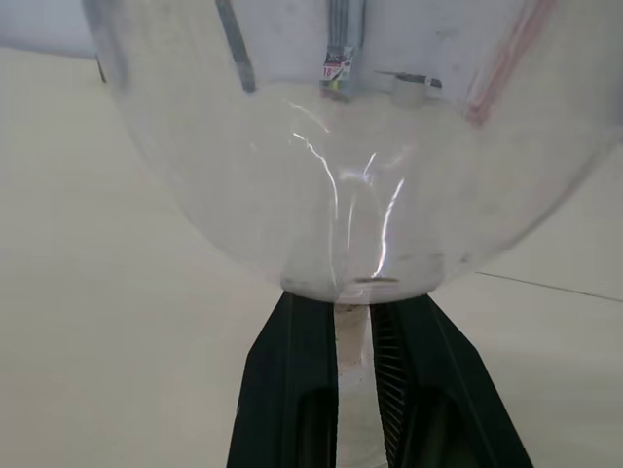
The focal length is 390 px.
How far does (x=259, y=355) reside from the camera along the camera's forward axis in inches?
2.58

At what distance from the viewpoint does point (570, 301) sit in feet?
0.652

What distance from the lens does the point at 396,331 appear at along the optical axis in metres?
0.069

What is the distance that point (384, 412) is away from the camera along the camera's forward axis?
7.4 cm

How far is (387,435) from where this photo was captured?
0.075 metres

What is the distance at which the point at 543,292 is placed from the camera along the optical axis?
0.202 metres

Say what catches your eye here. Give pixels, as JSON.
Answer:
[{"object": "glass", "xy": [355, 146]}]

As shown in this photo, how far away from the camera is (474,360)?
0.216 feet

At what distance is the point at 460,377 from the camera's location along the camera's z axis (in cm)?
6.2

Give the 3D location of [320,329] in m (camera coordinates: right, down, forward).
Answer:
(0.002, 0.017, 0.068)

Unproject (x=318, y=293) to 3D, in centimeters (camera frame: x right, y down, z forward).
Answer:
(0.2, 1.2, 7.6)
